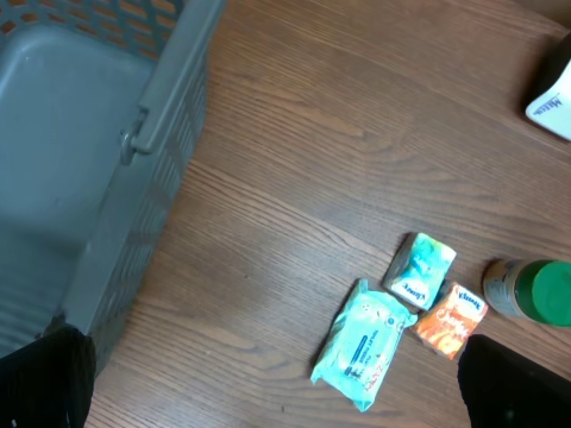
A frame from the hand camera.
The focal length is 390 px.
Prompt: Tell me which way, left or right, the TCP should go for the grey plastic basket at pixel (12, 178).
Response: It's left for the grey plastic basket at pixel (12, 178).

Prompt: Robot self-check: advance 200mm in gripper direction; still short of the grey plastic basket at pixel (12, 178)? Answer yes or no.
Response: yes

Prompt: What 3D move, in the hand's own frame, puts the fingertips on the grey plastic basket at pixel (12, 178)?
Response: The hand-frame displacement from the fingertips to the grey plastic basket at pixel (12, 178) is 283mm left, 74mm down and 316mm forward.

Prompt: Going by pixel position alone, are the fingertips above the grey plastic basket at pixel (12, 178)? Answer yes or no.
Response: No.

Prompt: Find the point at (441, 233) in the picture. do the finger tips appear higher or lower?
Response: The finger tips are lower in the picture.

